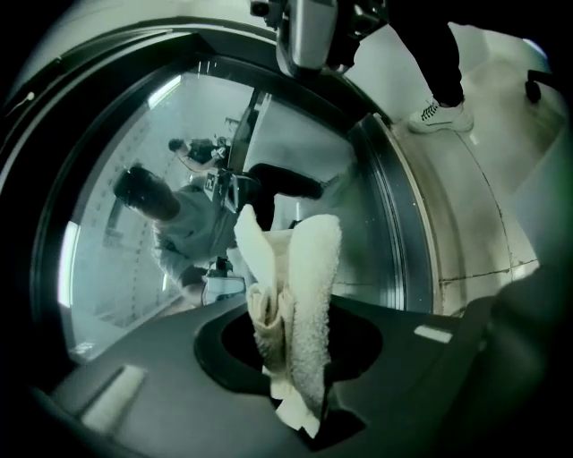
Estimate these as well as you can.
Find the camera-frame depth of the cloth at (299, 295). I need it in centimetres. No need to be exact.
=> Looks like 7 centimetres.
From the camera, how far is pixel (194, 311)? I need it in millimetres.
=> It's 55 millimetres away.
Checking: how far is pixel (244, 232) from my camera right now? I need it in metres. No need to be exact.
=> Looks like 0.10 metres.
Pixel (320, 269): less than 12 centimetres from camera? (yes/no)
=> Yes.
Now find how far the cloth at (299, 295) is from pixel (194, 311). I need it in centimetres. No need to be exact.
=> Somewhere around 6 centimetres.
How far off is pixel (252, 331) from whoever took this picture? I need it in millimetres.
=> Maybe 69 millimetres.
